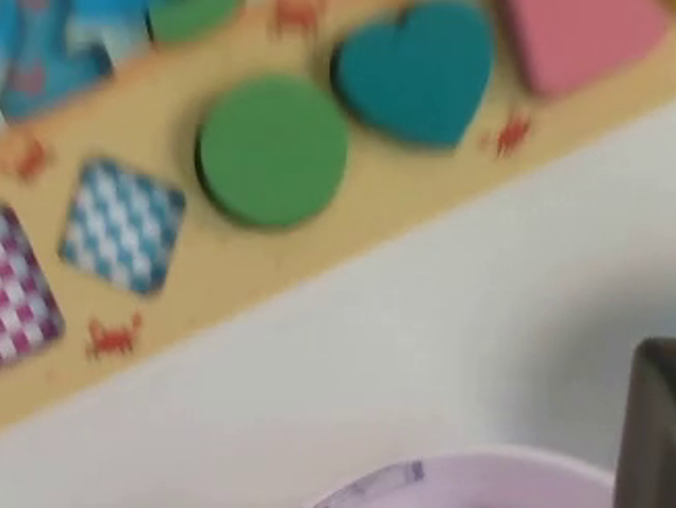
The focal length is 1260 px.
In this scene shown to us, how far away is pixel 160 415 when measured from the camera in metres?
0.287

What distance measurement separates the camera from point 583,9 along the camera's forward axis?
287 millimetres

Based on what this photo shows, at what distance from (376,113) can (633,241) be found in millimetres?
68

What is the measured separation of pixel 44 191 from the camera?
0.282 meters

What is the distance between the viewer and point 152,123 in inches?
11.22

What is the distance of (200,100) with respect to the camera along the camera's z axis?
0.938 ft

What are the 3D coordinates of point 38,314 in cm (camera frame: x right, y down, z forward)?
(-6.7, 1.4, 28.2)

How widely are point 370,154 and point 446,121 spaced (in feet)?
0.063

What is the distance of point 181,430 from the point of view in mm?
287

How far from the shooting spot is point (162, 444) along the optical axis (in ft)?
0.940

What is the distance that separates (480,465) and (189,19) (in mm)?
116

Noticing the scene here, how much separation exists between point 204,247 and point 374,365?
0.155 ft

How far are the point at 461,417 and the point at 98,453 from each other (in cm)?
8.2

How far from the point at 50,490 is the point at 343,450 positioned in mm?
66

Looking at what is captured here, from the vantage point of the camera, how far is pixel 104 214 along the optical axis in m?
0.284

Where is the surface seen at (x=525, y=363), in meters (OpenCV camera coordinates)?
(0.043, 0.025, 0.294)

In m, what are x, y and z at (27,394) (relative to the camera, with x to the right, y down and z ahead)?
(-0.069, 0.031, 0.280)

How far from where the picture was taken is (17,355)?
0.921 feet
